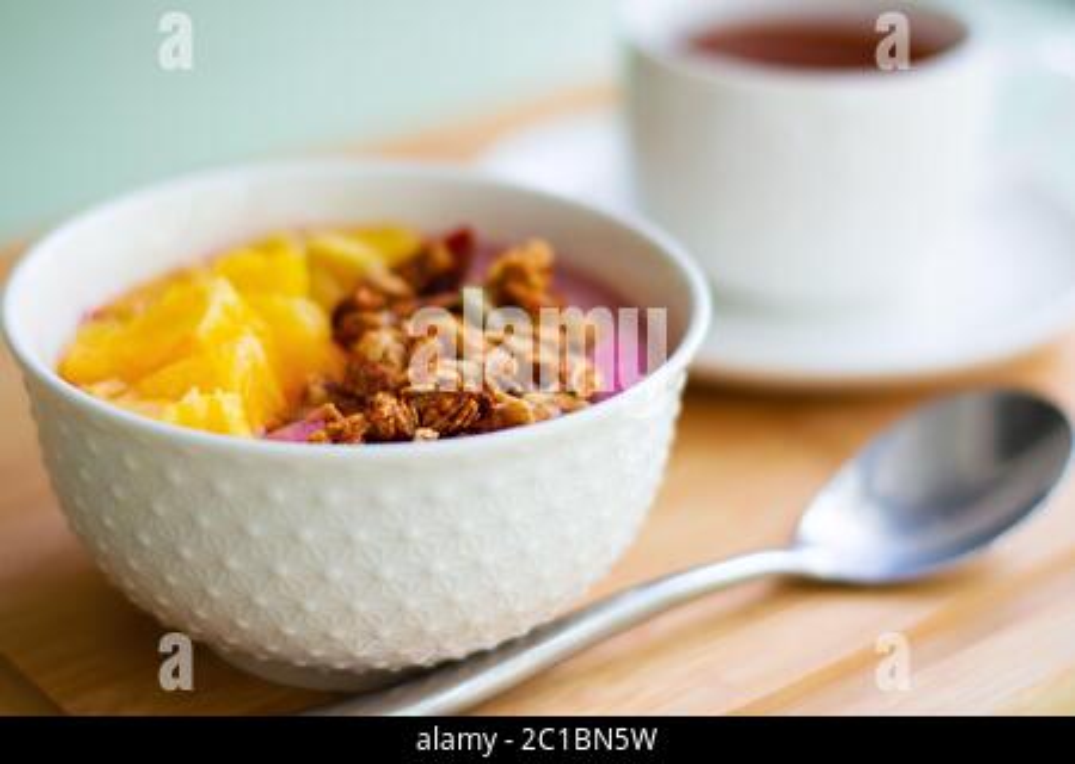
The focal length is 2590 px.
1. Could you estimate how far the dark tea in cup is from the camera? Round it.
Approximately 63cm
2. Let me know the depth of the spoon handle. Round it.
Approximately 46cm
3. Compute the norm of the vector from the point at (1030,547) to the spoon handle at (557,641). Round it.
Approximately 11cm
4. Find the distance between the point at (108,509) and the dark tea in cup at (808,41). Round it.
Approximately 26cm
